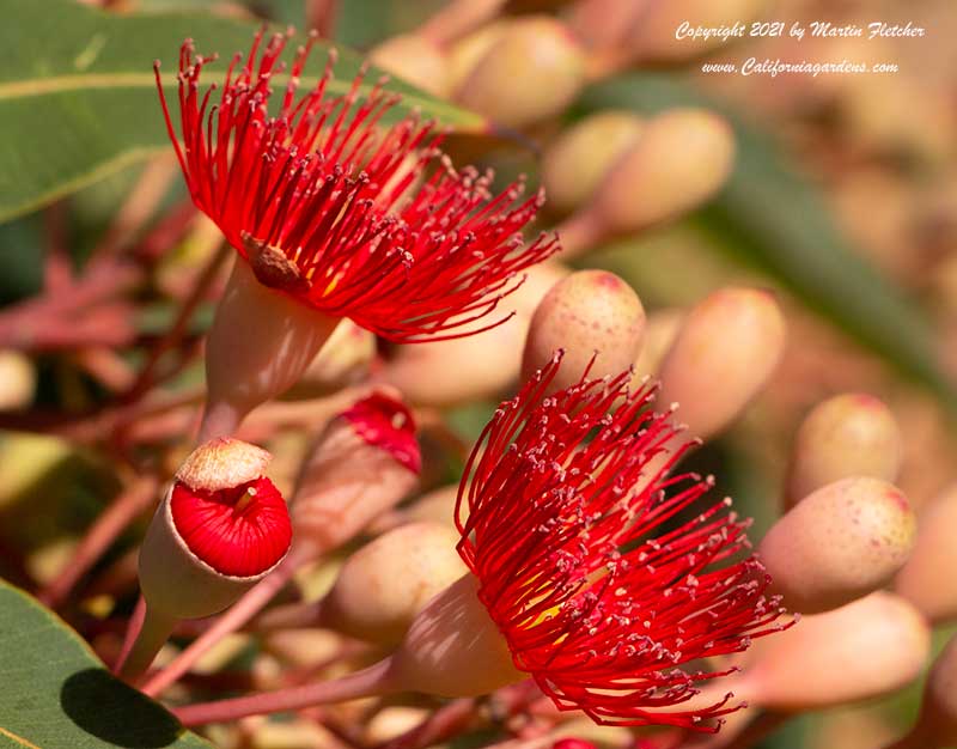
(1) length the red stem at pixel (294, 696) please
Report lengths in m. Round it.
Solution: 0.02 meters
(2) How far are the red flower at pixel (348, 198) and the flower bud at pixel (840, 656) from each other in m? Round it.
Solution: 0.07 meters
